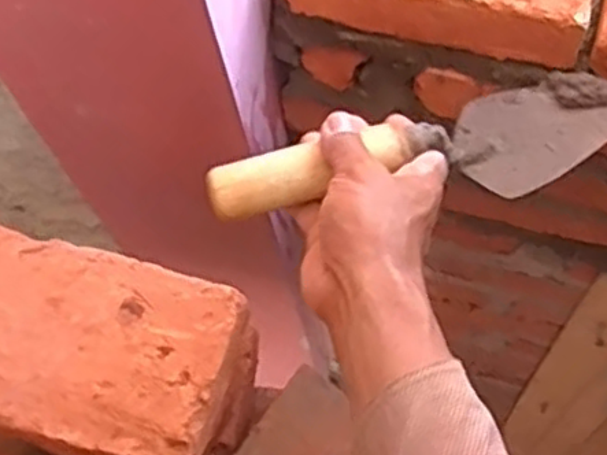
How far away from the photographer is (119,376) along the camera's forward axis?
0.452 m

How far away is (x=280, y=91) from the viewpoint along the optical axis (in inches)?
25.75

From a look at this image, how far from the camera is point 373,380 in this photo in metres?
0.380

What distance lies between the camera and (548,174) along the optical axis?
1.644ft

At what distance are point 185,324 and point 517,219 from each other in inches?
14.22

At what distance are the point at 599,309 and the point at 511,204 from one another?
18.0 cm

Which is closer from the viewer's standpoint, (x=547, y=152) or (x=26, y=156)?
(x=547, y=152)

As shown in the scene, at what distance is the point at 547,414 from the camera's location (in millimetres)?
1188

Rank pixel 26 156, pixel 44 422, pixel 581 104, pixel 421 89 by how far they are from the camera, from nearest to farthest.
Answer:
pixel 44 422, pixel 581 104, pixel 421 89, pixel 26 156

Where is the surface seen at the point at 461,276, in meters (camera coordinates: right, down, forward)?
(0.167, 0.051, 0.858)

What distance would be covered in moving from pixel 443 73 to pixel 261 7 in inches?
5.14

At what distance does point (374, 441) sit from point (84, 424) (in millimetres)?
164

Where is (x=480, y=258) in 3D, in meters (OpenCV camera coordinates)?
(0.177, 0.030, 0.809)

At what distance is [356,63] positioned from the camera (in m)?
0.592

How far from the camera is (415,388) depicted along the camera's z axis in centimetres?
36.5

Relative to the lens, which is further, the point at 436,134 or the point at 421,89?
the point at 421,89

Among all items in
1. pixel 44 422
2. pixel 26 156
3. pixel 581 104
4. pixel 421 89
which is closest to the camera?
pixel 44 422

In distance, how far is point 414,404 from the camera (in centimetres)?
36.2

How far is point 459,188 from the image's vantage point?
2.328 ft

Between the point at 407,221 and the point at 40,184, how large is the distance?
1.634ft

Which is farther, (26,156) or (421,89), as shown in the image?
(26,156)

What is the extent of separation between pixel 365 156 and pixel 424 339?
106mm

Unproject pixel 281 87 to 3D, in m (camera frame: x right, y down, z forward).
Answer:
(-0.015, -0.110, 0.652)
